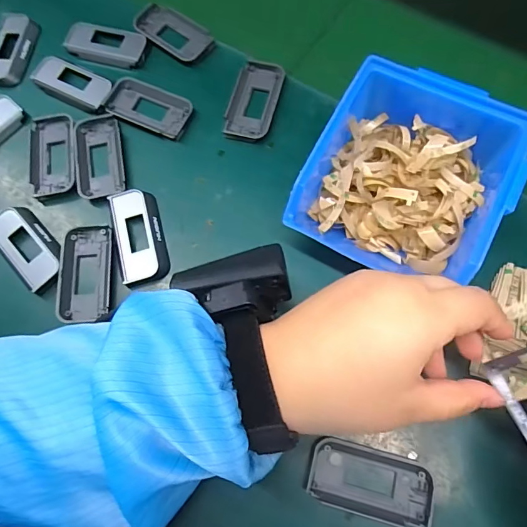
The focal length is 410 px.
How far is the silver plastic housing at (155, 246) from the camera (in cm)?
31.8
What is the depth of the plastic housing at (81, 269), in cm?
31.6
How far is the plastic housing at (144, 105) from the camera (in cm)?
35.3
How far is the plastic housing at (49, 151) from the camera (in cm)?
34.3
